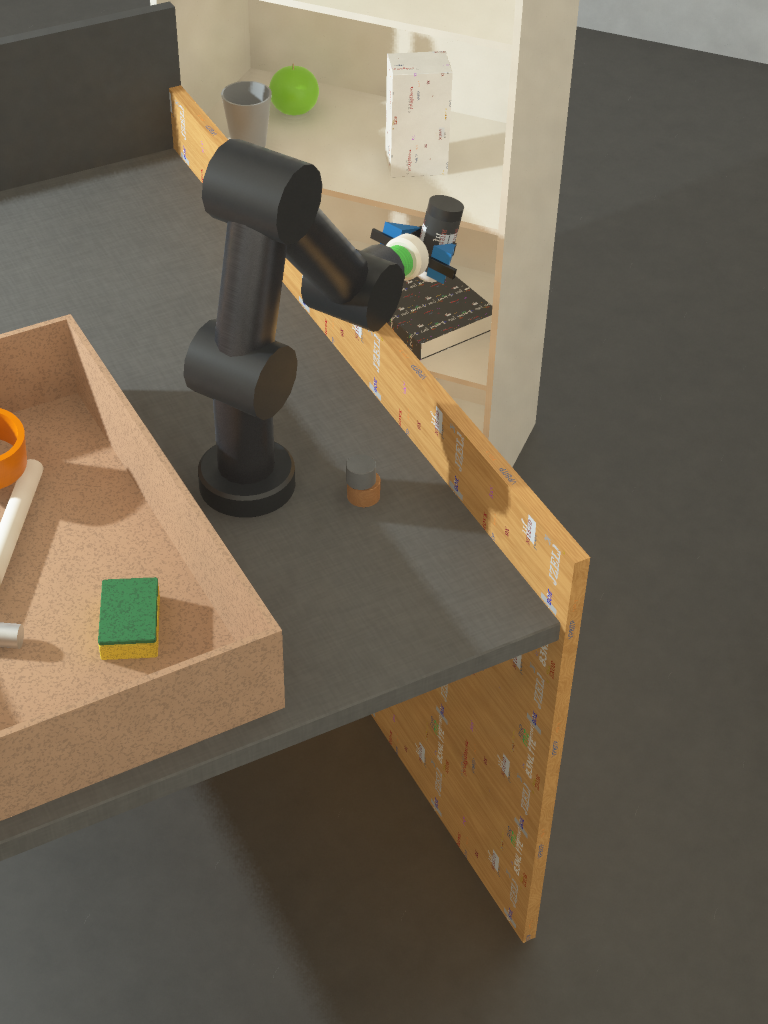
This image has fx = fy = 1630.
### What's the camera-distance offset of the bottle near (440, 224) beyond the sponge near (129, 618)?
approx. 0.38 metres

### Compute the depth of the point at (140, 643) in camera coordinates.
approx. 1.75 metres

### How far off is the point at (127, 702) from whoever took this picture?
approx. 1.60 metres

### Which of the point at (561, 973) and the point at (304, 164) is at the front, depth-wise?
the point at (304, 164)

